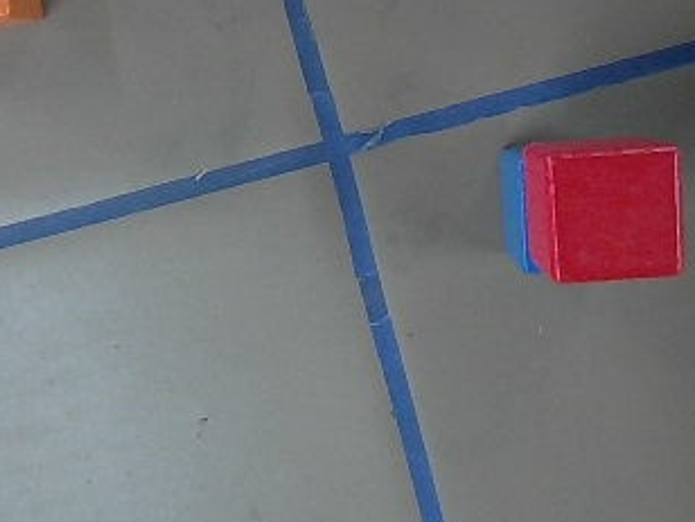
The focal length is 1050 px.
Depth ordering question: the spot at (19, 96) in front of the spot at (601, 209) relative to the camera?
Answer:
Nope.
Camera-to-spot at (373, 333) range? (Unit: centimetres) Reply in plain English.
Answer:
49.8cm, roughly.
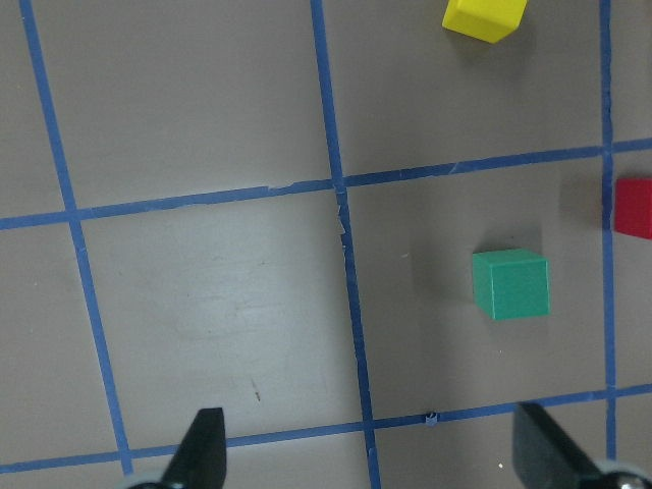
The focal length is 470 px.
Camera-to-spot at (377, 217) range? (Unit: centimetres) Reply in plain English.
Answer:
42.9cm, roughly.
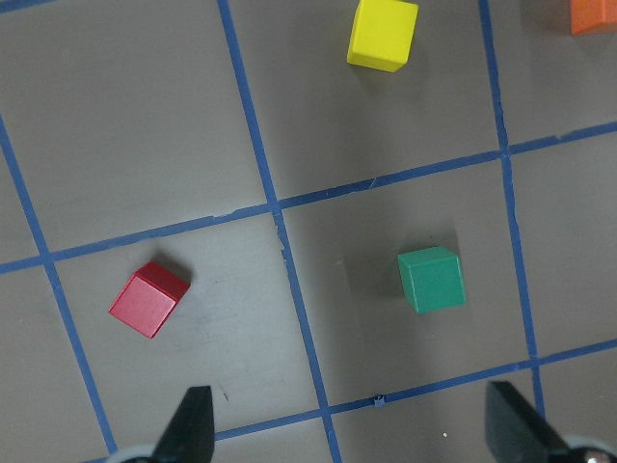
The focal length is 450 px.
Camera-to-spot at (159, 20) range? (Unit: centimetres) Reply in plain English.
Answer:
42.2cm, roughly.
